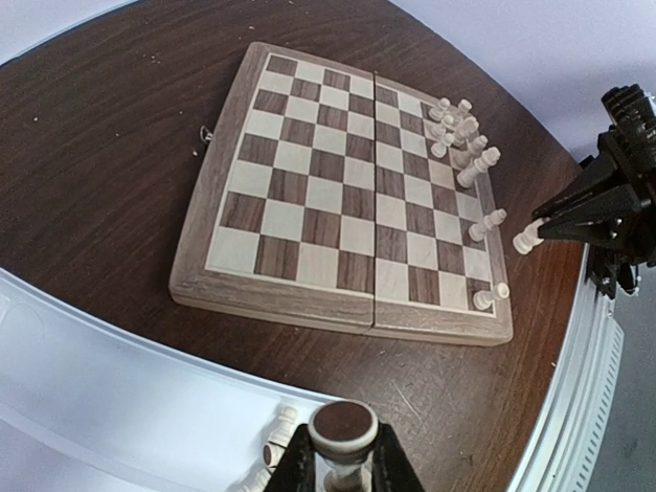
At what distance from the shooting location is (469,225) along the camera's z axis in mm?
319

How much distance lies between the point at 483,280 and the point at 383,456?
26.1 centimetres

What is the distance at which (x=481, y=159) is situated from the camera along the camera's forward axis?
307 millimetres

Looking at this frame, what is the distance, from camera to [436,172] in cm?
33.5

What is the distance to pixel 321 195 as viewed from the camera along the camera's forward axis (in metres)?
0.278

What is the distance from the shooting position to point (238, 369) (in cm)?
22.7

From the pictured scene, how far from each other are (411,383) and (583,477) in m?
0.264

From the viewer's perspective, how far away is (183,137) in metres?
0.292

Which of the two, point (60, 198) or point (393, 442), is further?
point (60, 198)

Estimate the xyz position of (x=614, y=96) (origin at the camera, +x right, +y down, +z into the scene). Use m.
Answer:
(0.155, -0.084, 0.137)

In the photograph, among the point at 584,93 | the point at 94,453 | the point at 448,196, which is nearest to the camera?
the point at 94,453

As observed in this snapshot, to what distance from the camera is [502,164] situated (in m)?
0.426

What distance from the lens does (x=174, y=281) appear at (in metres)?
0.215

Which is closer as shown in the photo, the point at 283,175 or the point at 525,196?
the point at 283,175

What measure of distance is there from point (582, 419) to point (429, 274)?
0.884 feet

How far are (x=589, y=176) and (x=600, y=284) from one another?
29.0 cm

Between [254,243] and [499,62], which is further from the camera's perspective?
[499,62]

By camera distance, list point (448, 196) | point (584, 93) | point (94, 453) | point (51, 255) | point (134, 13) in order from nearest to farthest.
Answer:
point (94, 453)
point (51, 255)
point (448, 196)
point (134, 13)
point (584, 93)

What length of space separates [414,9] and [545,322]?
1.915 ft

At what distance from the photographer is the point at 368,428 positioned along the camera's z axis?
0.260 feet

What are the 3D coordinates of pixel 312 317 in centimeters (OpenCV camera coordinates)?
(-1.1, 4.8, 23.6)

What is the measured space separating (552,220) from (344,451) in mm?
227

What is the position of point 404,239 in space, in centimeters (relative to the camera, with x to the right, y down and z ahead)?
(6.3, -0.6, 28.6)
